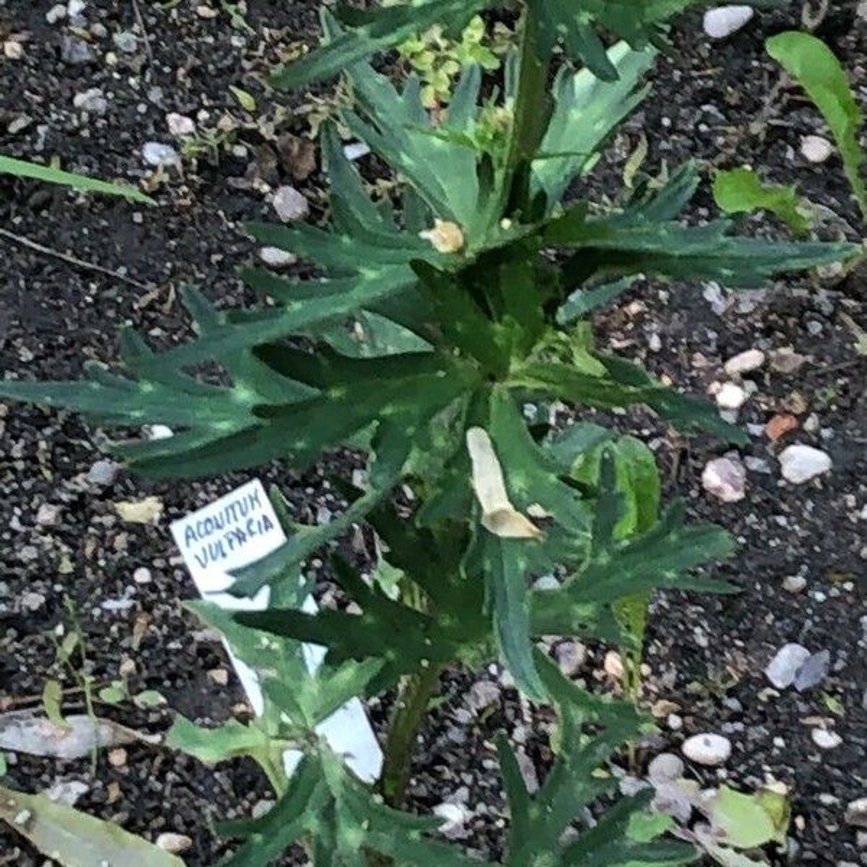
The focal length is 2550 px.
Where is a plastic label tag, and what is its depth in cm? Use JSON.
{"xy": [211, 577], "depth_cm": 91.8}
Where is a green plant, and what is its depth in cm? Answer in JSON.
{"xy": [827, 98], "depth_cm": 101.2}
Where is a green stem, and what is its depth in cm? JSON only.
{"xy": [526, 116], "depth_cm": 67.3}
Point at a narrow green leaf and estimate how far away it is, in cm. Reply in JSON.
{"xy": [760, 198], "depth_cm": 100.3}
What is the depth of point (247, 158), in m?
1.04
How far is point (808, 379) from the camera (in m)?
1.00
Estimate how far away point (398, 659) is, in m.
0.74
